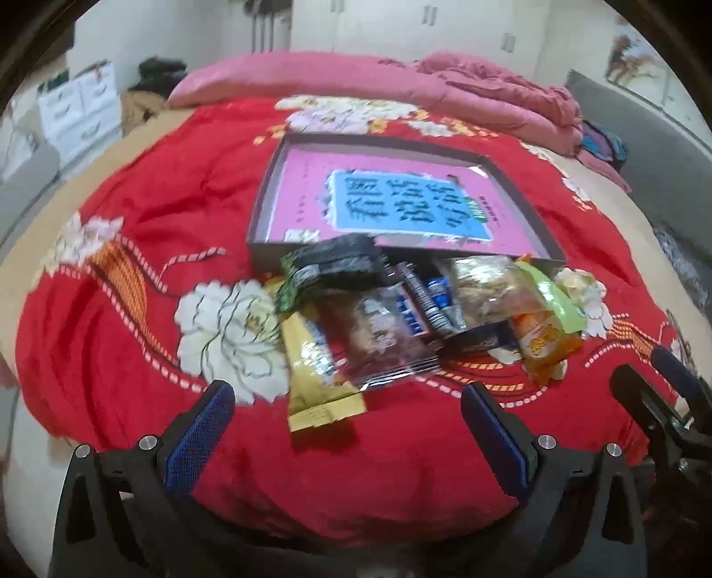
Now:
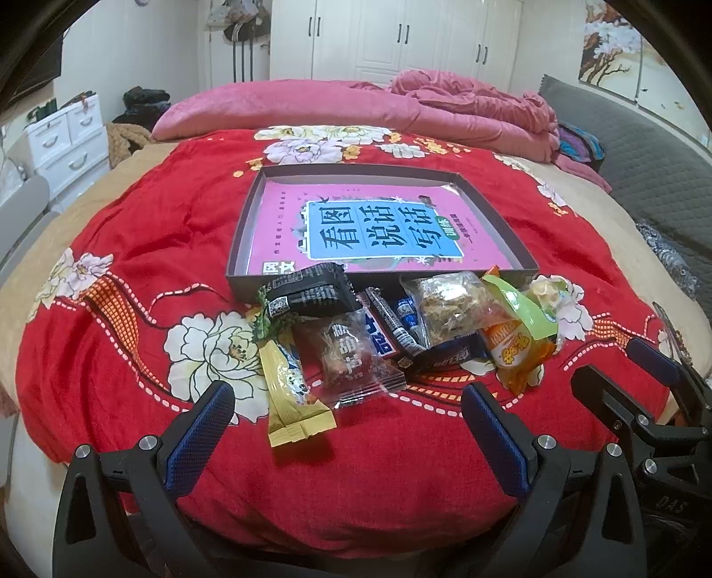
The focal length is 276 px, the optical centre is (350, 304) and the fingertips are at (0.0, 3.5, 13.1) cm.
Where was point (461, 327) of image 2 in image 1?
[497, 313]
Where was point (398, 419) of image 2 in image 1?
[427, 405]
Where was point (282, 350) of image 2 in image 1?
[308, 324]
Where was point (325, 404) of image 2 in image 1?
[354, 386]
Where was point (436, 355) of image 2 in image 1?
[466, 340]
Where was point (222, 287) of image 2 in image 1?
[240, 254]
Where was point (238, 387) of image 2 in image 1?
[254, 364]
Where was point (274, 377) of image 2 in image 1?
[298, 353]
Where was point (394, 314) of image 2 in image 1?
[427, 292]
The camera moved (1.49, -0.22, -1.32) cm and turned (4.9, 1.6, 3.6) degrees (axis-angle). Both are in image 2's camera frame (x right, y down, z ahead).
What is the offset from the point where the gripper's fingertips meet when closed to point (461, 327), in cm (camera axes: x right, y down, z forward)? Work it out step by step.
In image 1: (497, 313)
Lens distortion: too large to triangulate
Depth ≈ 17.6 cm
Right of the camera ≈ 7.5 cm
Down from the camera ≈ 1.6 cm
Offset = (right, down, depth) − fingertips = (7.5, 1.6, 17.6) − (0.0, 3.5, 13.1) = (7.5, -1.9, 4.5) cm
Between the fingers? no
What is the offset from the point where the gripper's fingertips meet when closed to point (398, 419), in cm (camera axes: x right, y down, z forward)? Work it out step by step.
In image 1: (427, 405)
Lens distortion: too large to triangulate
Depth ≈ 16.7 cm
Right of the camera ≈ 3.1 cm
Down from the camera ≈ 7.5 cm
Offset = (right, down, depth) − fingertips = (3.1, 7.5, 16.7) − (0.0, 3.5, 13.1) = (3.1, 4.0, 3.6) cm
Between the fingers? no
